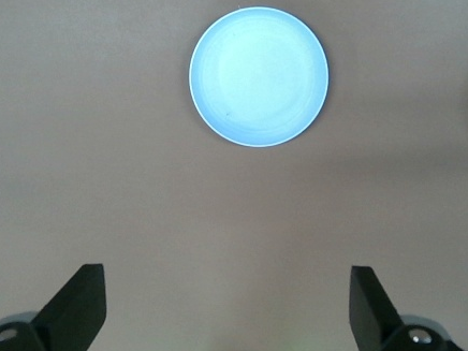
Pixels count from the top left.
### Find the true width of the blue plate at x=259, y=75. Tell me briefly.
Approximately 201 millimeters.

### Let me know the depth of the blue plate at x=259, y=75. Answer in a sentence.
It's roughly 615 millimeters from the lens.

